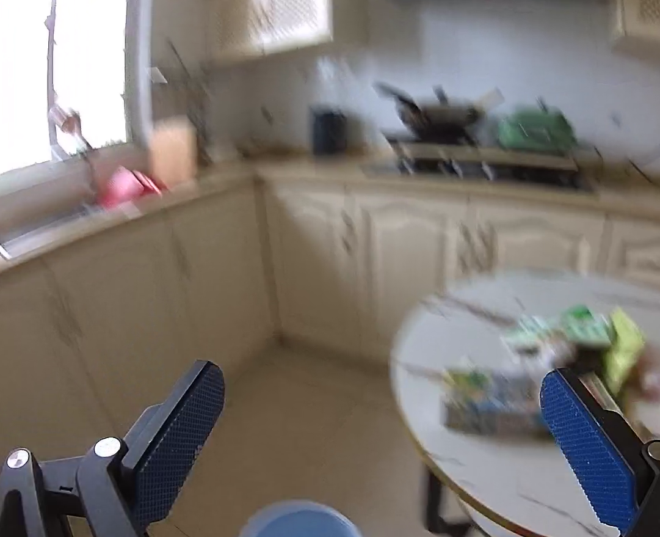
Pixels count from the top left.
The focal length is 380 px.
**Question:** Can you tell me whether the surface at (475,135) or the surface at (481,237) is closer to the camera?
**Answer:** the surface at (481,237)

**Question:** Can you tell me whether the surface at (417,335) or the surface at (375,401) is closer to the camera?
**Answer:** the surface at (417,335)

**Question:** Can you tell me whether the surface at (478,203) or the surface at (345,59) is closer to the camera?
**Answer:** the surface at (478,203)

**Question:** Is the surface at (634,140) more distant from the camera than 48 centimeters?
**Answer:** yes

